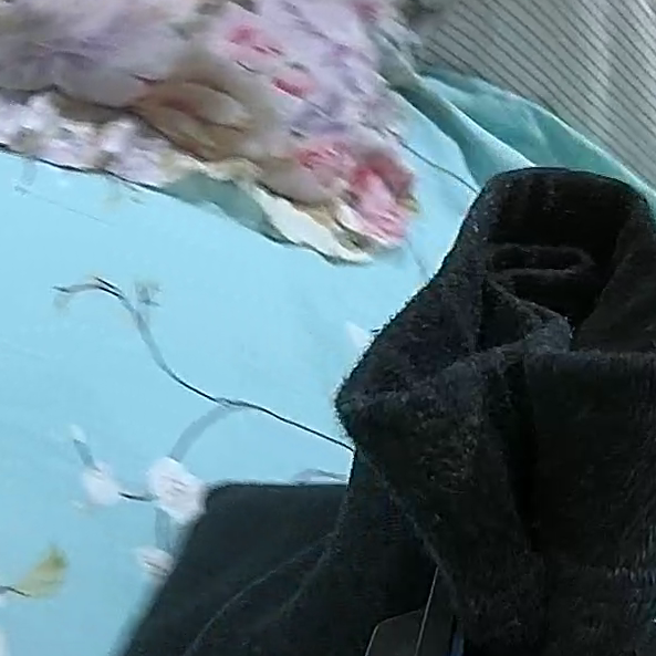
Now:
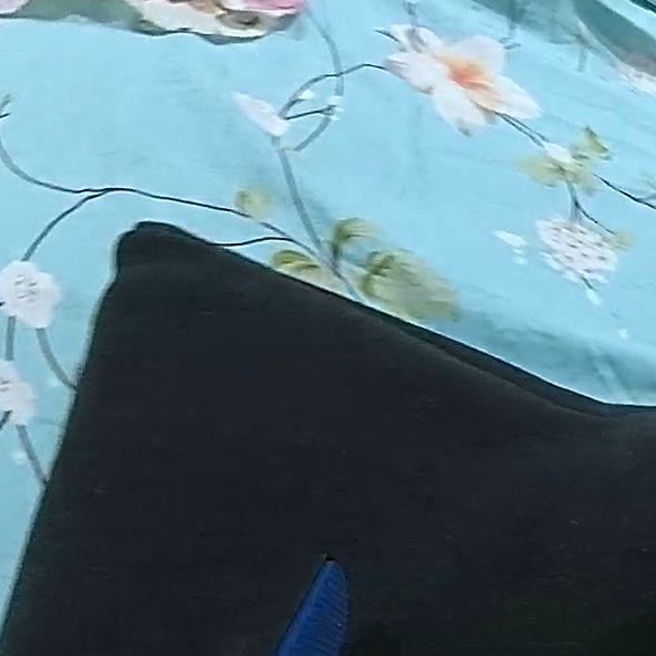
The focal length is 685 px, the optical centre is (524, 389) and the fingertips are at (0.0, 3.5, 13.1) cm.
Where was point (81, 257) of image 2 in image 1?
[221, 468]
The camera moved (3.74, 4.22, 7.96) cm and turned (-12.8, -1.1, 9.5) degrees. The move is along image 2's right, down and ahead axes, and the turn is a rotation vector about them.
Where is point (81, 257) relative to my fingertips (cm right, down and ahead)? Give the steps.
Match in image 1: (221, 468)
Lens distortion: too large to triangulate
Estimated depth: about 21.7 cm
Right of the camera: about -16.9 cm
Down from the camera: about -5.0 cm
From the fingertips = (right, down, depth) - fingertips = (-16.9, -5.0, 21.7) - (0.0, 3.5, 13.1) = (-16.9, -8.5, 8.6) cm
Would the fingertips close on that exact spot? no
